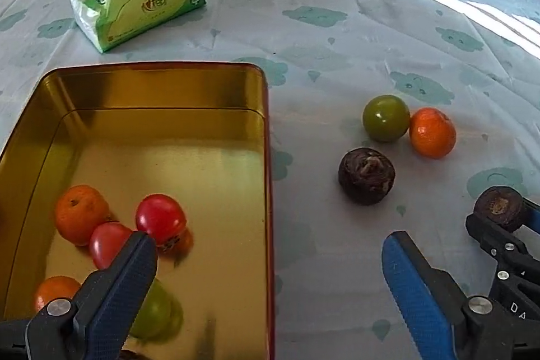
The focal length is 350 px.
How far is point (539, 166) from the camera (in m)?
0.255
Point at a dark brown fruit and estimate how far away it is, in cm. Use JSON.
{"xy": [367, 174], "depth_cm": 21.7}
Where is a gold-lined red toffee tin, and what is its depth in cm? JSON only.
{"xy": [161, 87], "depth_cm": 25.0}
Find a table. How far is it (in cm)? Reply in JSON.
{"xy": [497, 32], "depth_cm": 40.0}
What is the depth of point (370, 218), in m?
0.222
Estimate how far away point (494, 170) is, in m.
0.251
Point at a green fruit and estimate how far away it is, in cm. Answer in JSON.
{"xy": [385, 116], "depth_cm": 24.2}
